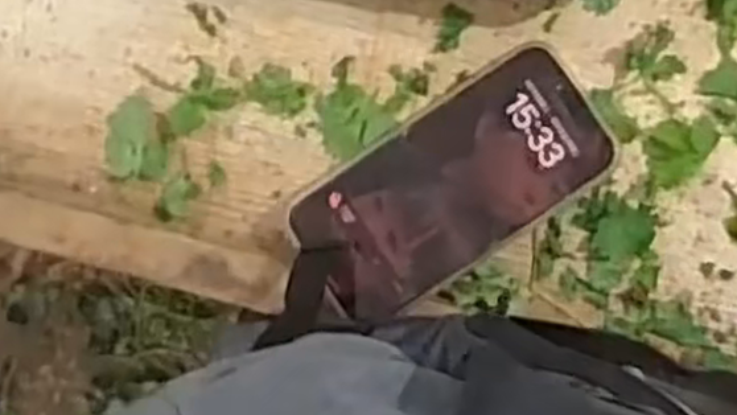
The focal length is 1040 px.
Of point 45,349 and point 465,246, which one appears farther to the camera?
point 45,349

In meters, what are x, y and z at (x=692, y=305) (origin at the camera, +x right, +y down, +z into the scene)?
(0.169, 0.051, 0.531)

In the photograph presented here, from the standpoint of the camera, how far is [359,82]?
0.55m

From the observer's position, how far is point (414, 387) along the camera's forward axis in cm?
37.3

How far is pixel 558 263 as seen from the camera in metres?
0.54

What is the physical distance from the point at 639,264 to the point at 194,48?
0.861 ft

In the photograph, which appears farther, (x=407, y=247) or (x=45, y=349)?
(x=45, y=349)

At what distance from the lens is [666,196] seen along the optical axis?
530 millimetres

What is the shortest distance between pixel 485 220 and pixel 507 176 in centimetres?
2.5

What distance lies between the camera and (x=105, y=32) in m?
0.58

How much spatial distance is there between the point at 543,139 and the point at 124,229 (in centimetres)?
22.4

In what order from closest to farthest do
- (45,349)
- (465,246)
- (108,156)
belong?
(465,246), (108,156), (45,349)

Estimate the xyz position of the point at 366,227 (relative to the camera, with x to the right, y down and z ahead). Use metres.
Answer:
(-0.001, 0.010, 0.529)

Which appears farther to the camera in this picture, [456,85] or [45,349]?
[45,349]

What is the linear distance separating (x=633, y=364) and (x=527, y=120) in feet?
0.43

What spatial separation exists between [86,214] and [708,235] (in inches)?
12.85

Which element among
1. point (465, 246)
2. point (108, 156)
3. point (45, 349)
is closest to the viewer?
point (465, 246)

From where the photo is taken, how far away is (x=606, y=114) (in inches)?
20.73

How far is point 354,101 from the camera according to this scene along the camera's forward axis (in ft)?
1.81

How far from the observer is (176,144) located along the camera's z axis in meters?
0.57

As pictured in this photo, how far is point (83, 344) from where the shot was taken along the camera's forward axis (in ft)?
4.21

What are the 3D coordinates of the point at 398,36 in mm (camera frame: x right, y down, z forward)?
(16, -90, 546)

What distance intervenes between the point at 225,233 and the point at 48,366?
81.1 centimetres
